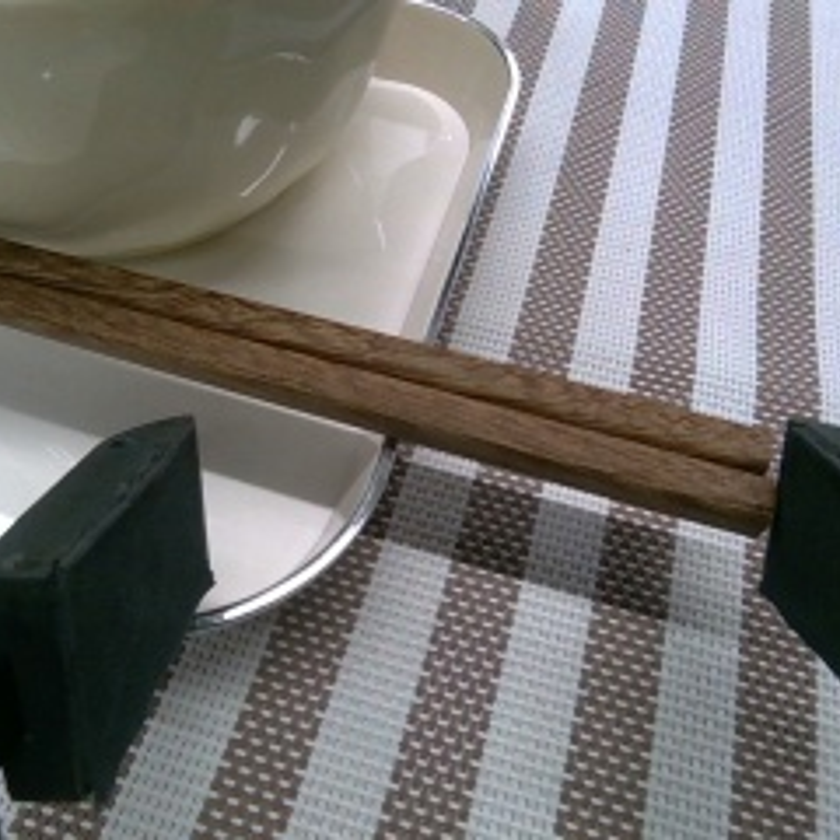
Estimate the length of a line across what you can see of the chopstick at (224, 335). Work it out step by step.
True size ≈ 1.3 cm
Edge pixels: (213, 382), (235, 297)
Apparent size = √((235 - 213)² + (382 - 297)²) = 88 px
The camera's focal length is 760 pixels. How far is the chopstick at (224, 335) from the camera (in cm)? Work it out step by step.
Depth = focal length × true size / apparent size = 760 × 1.3 / 88 = 11.2 cm
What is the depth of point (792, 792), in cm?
10.2
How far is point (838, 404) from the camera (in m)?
0.137
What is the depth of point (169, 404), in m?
0.131
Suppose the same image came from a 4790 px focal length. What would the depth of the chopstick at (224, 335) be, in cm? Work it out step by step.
Depth = focal length × true size / apparent size = 4790 × 1.3 / 88 = 70.8 cm
